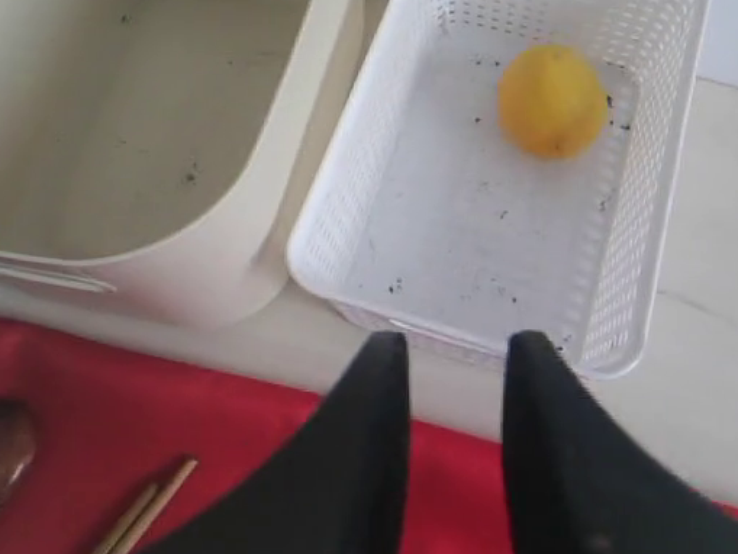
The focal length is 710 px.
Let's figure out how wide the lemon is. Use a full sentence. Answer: The real-world width of the lemon is close to 5.4 cm.
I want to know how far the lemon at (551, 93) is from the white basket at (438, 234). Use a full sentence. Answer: The segment joining the lemon at (551, 93) and the white basket at (438, 234) has a length of 9.5 cm.
